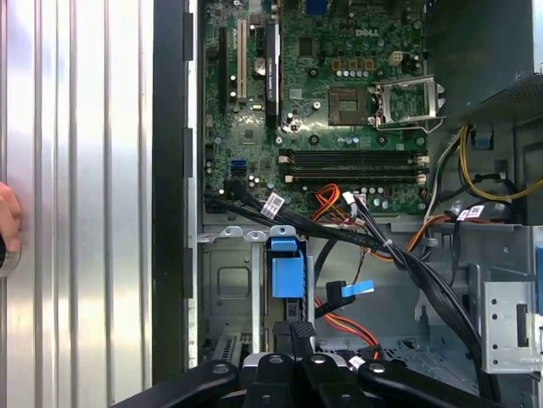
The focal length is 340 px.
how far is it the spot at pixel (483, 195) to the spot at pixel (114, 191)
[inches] 15.6 inches
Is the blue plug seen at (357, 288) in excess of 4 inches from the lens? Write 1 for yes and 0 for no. 1
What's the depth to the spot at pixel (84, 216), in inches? 15.0 inches
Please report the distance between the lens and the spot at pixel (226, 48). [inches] 14.3 inches
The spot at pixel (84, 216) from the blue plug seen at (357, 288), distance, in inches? 12.5 inches
